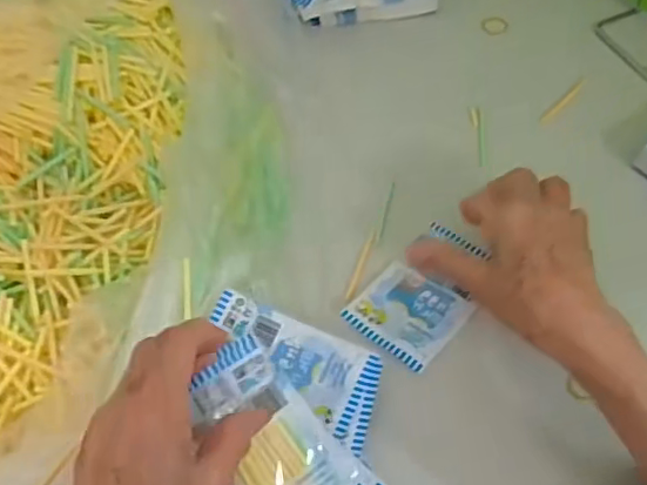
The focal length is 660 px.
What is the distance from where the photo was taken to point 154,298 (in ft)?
1.32

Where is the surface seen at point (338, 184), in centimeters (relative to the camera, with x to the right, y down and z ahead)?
(1.2, -4.1, 49.2)

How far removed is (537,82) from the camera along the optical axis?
1.783 feet

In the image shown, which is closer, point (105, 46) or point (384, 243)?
point (384, 243)

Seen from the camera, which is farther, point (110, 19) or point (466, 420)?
point (110, 19)

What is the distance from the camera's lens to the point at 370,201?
484 millimetres

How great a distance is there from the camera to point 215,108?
1.604ft

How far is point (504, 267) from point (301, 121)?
0.24 m

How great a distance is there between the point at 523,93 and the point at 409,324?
232mm

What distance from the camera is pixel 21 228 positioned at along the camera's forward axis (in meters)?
0.44

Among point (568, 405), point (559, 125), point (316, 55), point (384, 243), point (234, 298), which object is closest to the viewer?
point (568, 405)

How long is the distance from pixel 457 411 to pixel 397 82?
0.30 m

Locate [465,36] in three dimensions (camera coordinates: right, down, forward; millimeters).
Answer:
(124, -175, 585)

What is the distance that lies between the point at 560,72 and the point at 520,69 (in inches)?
1.28

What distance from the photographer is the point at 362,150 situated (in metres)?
0.53

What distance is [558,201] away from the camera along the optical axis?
0.39 metres

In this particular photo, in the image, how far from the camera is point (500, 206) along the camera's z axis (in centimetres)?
36.5

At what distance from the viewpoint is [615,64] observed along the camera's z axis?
21.28 inches

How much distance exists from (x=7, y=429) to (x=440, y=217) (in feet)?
1.01

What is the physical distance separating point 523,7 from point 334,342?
37.1 cm

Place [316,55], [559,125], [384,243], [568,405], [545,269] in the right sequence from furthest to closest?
[316,55], [559,125], [384,243], [568,405], [545,269]

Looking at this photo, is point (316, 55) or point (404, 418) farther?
point (316, 55)

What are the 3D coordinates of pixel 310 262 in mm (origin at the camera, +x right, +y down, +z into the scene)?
(-8, 15, 464)
